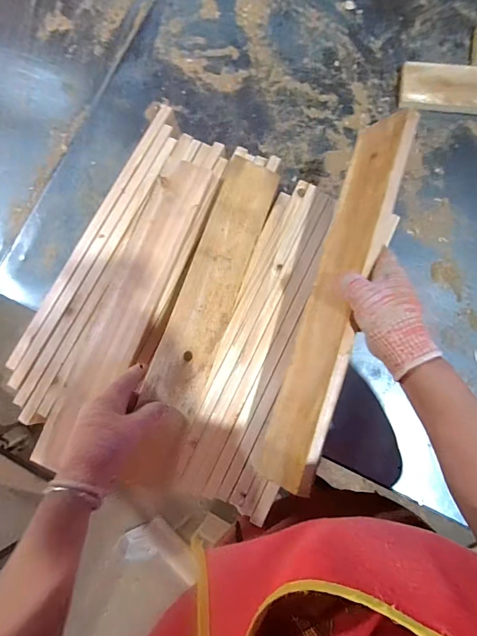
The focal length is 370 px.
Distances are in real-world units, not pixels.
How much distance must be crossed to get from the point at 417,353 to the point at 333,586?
9.20 inches

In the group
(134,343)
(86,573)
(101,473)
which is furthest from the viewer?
(86,573)

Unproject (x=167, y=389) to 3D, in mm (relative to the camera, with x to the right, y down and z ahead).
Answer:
(-95, 97, 491)

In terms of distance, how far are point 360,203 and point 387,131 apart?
3.74 inches

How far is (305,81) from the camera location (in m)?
0.727

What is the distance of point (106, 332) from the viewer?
0.551 metres

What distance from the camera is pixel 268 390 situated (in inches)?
21.38

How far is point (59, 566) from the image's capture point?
14.21 inches

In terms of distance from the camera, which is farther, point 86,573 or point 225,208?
point 86,573

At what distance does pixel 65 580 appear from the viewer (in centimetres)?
36.2

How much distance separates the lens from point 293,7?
761mm

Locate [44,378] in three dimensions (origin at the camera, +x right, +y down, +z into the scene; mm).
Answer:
(-294, 93, 558)

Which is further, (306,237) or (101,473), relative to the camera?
(306,237)

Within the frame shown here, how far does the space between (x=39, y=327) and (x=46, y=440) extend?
0.565ft

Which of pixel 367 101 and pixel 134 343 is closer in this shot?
pixel 134 343

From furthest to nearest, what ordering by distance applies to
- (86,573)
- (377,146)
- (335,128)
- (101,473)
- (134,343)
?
1. (86,573)
2. (335,128)
3. (134,343)
4. (377,146)
5. (101,473)

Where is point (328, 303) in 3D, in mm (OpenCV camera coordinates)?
(110, -16, 447)

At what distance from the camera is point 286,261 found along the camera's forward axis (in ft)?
1.882

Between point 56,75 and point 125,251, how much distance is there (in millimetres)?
472

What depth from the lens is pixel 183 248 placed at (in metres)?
0.579

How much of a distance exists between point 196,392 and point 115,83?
659mm

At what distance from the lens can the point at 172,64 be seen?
2.450ft

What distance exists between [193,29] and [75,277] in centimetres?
56.9
